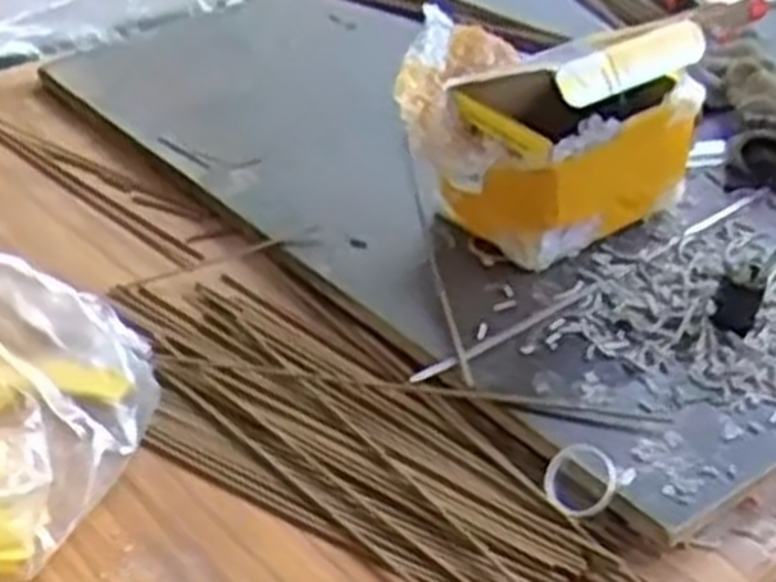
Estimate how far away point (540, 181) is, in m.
0.734
